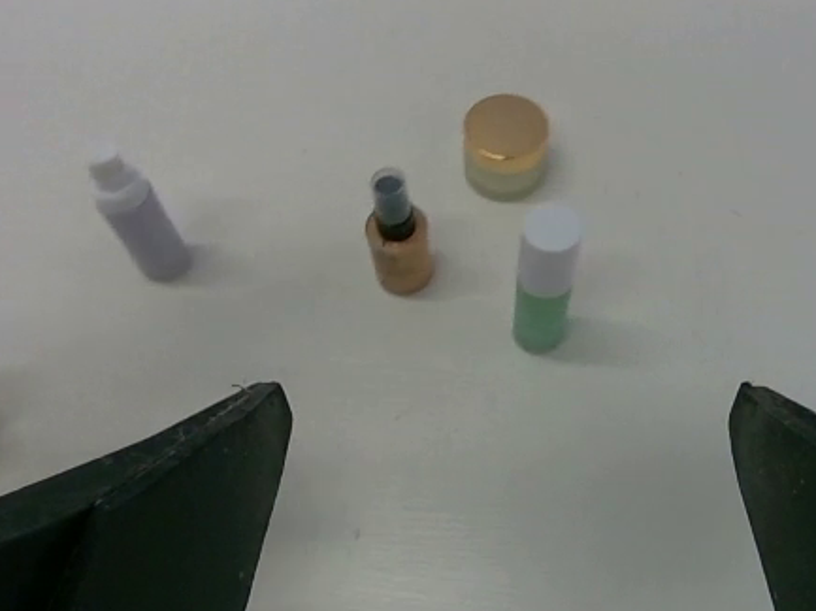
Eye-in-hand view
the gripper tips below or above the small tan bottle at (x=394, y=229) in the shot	below
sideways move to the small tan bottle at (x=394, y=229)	left: 6 cm
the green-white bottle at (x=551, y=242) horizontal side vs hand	right
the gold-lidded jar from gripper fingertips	35 cm
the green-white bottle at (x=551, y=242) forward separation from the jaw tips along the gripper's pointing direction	17 cm
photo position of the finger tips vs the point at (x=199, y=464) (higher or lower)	higher
